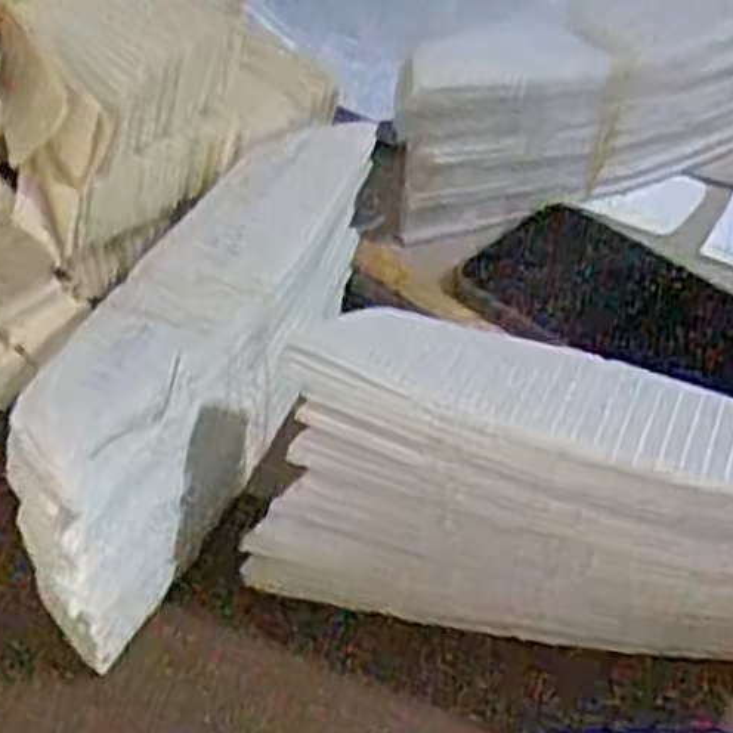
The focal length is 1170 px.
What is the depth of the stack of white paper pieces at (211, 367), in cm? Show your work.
Edges: (373, 127), (36, 569)
Actual span: about 20.0 cm
Span in the image = sqrt((373 - 36)^2 + (569 - 127)^2) = 556 px
Distance from the camera = focal length * actual span / span in the image = 1170 * 20.0 / 556 = 42.1 cm
